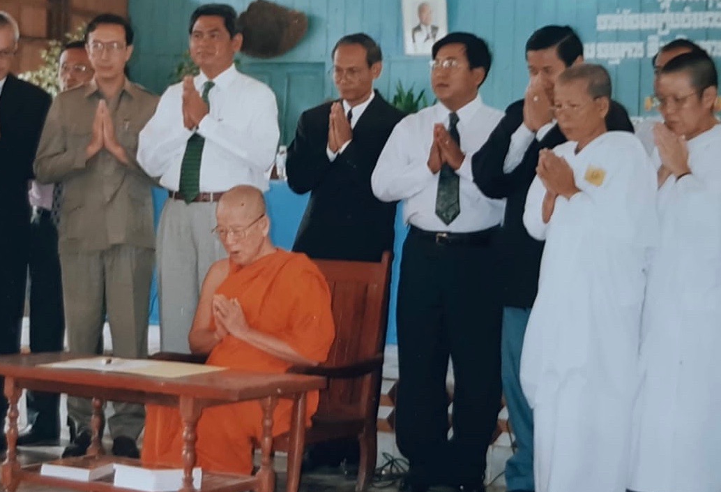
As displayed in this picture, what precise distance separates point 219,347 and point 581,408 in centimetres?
118

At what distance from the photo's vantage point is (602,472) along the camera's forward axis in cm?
388

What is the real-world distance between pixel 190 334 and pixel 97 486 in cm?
73

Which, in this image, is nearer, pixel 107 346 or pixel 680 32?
pixel 107 346

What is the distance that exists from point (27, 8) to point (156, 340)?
638 cm

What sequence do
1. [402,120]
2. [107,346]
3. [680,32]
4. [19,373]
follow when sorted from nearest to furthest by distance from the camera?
[19,373] → [402,120] → [107,346] → [680,32]

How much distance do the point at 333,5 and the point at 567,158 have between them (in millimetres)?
8611

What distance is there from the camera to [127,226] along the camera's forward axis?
4739 millimetres

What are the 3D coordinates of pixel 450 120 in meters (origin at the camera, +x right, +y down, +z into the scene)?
(0.32, -0.44, 4.49)

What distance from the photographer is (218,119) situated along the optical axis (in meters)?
4.60

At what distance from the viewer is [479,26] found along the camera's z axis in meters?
11.7

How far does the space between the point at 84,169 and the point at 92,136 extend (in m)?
0.13

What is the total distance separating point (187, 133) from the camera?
4.56 m

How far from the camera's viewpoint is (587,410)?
3.86 meters

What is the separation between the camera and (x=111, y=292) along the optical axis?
4.79 meters

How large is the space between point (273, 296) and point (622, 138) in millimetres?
1186

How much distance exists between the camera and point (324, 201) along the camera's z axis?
469cm

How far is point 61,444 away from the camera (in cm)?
520

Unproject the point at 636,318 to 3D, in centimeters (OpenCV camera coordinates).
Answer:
(84, 22, 390)

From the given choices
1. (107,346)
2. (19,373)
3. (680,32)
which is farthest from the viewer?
(680,32)

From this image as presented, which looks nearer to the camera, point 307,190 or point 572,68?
point 572,68

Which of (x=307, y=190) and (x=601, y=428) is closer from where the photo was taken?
(x=601, y=428)

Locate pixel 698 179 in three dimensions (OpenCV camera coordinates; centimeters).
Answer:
(100, -20, 381)
